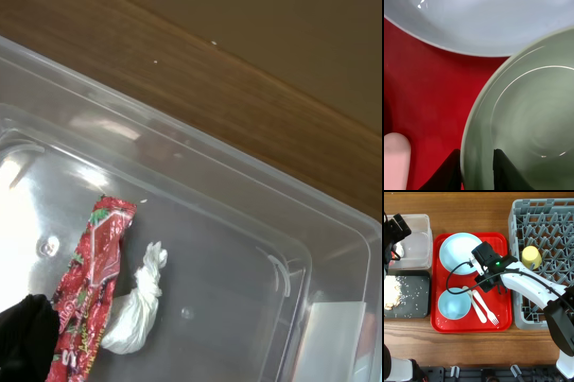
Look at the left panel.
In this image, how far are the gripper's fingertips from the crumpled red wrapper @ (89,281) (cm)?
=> 17.9
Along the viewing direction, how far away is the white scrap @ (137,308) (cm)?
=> 24.3
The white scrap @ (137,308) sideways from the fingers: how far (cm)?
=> left 6.0
